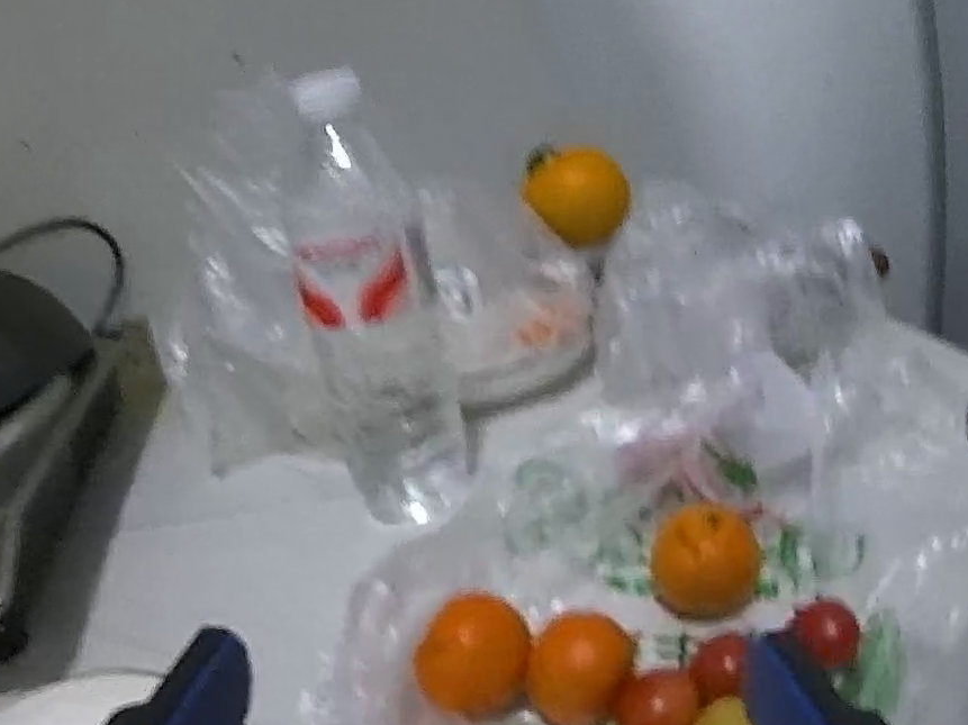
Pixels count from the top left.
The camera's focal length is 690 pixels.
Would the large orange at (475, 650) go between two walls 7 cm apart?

Yes

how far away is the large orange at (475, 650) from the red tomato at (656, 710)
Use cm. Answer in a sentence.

A string stretched from the red tomato at (656, 710) to the large orange at (475, 650) would measure 6.3 cm.

